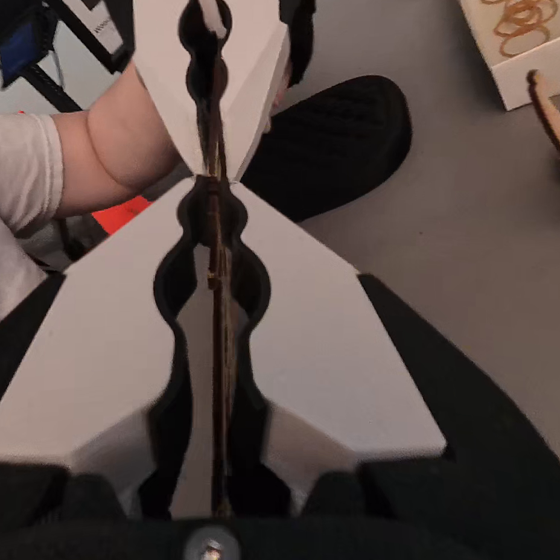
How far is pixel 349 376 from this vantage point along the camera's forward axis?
79 millimetres

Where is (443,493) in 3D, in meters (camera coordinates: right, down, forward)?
(0.019, 0.025, 0.066)

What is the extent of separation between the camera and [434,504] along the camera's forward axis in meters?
0.07

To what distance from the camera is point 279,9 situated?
0.568 feet

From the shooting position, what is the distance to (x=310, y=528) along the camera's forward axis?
0.188 feet

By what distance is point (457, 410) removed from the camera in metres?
0.08

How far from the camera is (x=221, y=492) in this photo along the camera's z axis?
0.741 feet

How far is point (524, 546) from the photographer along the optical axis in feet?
0.21

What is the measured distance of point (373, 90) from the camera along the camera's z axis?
1.151 ft

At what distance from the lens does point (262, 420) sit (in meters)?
0.07
